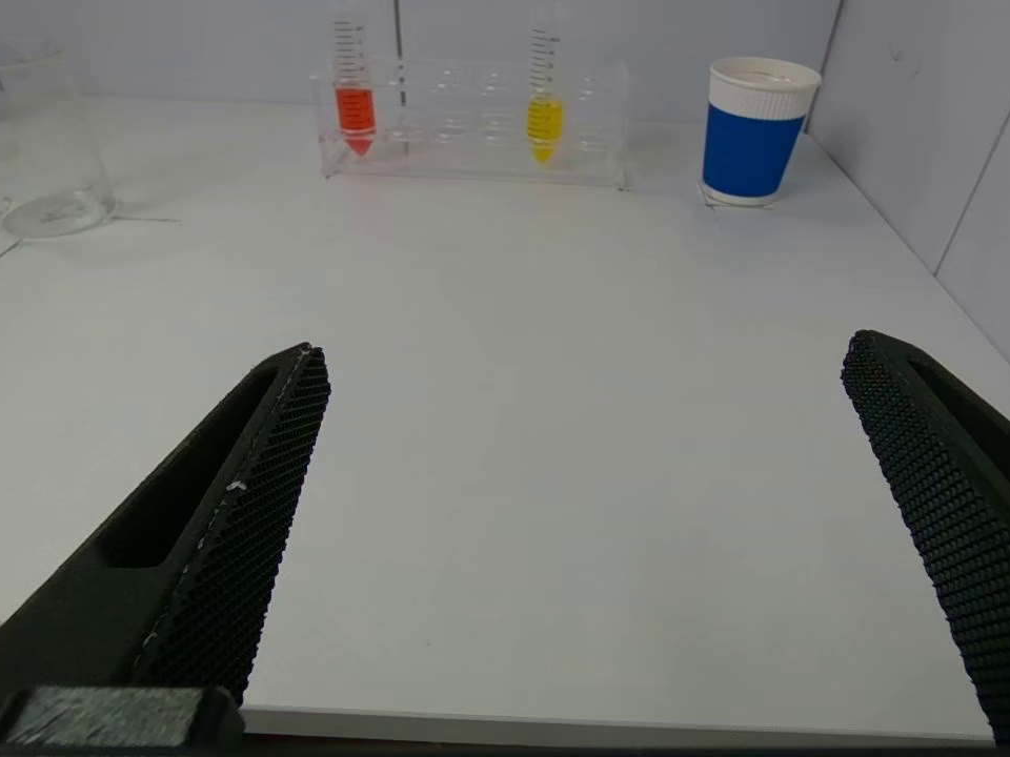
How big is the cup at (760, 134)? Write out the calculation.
Real size ≈ 10.6 cm
Opposite edges: (755, 205), (767, 59)
Size in pixels = √((767 − 755)² + (205 − 59)²) = 146 px
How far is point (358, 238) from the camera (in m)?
0.454
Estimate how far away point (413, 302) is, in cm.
39.4
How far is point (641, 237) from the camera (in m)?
0.472
